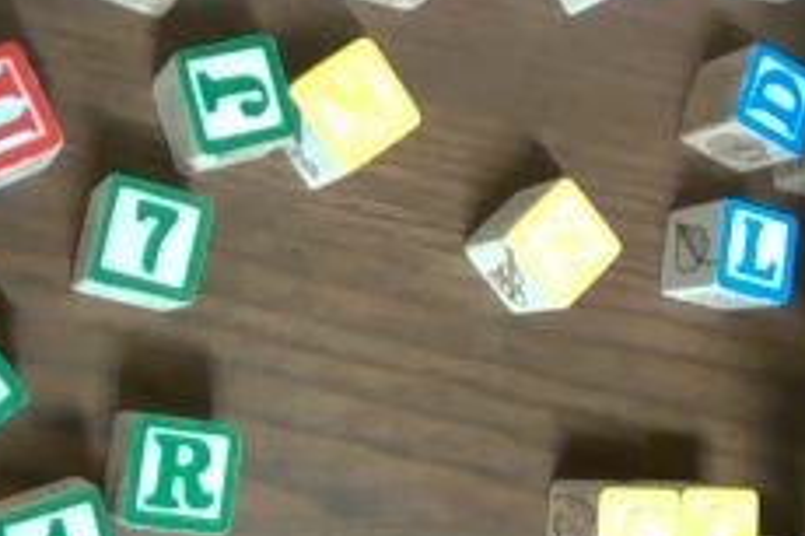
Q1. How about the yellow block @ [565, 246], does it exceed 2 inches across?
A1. No

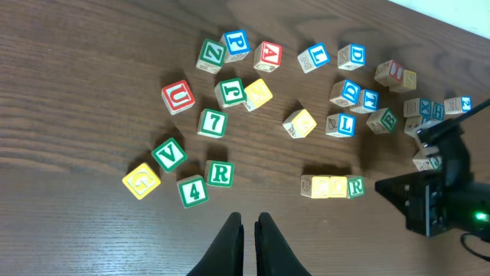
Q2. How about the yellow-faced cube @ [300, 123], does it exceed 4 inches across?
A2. No

